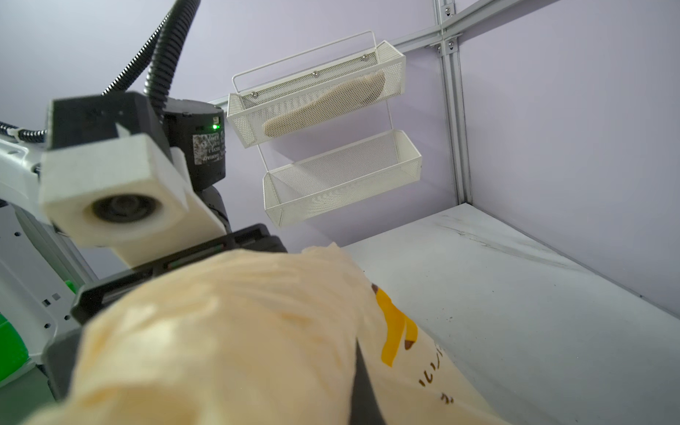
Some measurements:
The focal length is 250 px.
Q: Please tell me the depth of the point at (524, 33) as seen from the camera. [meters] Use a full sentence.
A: The distance from the camera to the point at (524, 33) is 0.386 m.
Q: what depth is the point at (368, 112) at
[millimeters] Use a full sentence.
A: The point at (368, 112) lies at roughly 582 mm from the camera.
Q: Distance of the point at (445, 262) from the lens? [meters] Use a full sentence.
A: The point at (445, 262) has a depth from the camera of 0.487 m.
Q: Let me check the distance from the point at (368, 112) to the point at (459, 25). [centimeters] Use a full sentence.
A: The Euclidean distance from the point at (368, 112) to the point at (459, 25) measures 23.6 cm.
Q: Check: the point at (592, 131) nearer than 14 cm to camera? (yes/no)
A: no
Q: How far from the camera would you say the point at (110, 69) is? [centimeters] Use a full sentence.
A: From the viewpoint of this photo, the point at (110, 69) is 49.4 cm away.
